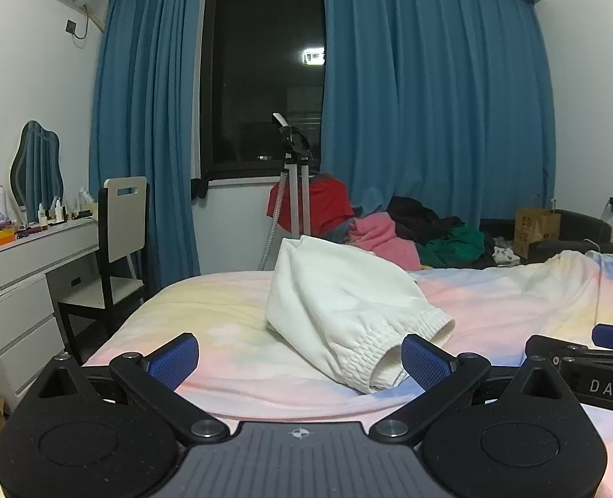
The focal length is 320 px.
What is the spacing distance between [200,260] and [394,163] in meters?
1.395

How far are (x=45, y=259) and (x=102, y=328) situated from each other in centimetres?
96.4

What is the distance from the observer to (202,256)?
201.0 cm

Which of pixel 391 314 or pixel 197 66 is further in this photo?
pixel 197 66

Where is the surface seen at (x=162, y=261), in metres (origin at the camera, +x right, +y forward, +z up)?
(-0.945, 1.901, -0.077)

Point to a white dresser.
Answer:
(23,288)

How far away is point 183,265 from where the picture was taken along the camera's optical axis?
1918 millimetres

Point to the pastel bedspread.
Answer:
(222,300)

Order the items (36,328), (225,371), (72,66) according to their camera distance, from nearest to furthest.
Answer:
(225,371)
(36,328)
(72,66)

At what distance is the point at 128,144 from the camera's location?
71.30 inches

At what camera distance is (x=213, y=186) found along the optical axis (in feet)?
6.328

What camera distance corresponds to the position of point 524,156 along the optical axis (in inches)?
69.31

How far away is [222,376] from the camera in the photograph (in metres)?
0.399

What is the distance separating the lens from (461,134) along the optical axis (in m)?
1.771

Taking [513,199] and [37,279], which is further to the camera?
[513,199]

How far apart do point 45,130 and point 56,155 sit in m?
0.190

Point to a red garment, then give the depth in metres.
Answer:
[298,195], 1.457 metres

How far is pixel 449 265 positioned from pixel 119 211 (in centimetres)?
155.3

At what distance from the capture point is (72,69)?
139.5cm

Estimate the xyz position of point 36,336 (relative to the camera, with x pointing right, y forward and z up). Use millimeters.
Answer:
(-1095, 878, -340)
